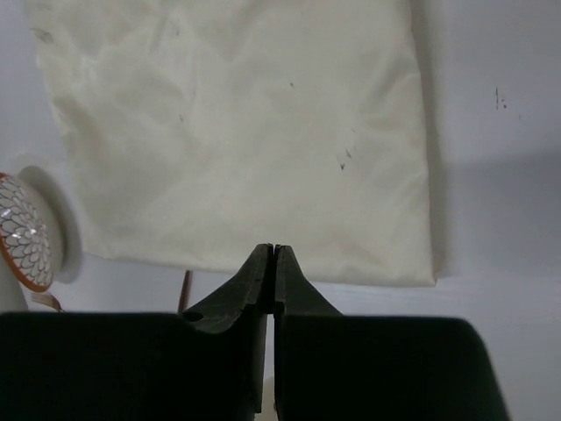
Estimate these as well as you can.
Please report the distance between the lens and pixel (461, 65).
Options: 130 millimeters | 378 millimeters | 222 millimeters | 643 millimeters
222 millimeters
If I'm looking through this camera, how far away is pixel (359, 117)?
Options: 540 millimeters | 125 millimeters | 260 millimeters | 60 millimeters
260 millimeters
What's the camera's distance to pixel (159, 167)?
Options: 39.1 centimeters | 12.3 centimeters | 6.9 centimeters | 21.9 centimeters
39.1 centimeters
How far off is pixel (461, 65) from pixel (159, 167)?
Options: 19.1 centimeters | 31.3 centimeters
31.3 centimeters
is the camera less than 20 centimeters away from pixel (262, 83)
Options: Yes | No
No
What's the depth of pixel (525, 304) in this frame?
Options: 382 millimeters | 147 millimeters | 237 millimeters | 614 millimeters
237 millimeters
